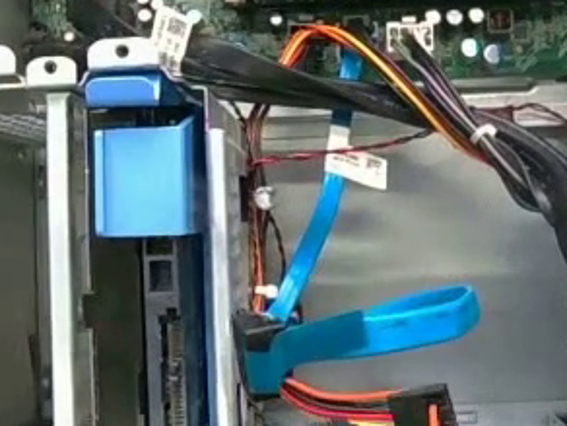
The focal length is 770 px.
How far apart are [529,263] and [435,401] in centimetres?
15.9

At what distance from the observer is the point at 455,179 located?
339mm

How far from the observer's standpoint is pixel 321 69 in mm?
311

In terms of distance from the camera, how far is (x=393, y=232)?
1.115ft

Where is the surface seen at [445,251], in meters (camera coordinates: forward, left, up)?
(0.338, -0.071, -0.017)

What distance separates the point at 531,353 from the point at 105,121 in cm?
22.6

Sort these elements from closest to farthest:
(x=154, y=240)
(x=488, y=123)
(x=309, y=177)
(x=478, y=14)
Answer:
(x=154, y=240) < (x=488, y=123) < (x=478, y=14) < (x=309, y=177)

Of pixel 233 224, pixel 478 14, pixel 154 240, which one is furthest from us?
pixel 478 14

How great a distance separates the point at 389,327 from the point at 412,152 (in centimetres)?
14.8

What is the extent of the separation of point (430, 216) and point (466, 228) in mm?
17

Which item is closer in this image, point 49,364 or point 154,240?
point 154,240

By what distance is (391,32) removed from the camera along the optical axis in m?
0.301

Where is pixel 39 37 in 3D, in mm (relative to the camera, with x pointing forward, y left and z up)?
(311, 99, 71)

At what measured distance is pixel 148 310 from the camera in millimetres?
191

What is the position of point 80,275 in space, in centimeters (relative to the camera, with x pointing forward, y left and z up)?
(19.5, 5.0, -1.5)

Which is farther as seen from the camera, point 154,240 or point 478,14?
point 478,14

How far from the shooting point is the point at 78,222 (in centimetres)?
19.5

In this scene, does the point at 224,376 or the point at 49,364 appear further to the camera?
the point at 49,364

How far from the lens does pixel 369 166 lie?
0.922 feet

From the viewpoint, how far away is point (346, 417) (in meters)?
0.236

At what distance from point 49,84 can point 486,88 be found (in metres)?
0.200

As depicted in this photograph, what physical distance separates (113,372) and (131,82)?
0.071 meters

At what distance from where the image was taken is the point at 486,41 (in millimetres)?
318
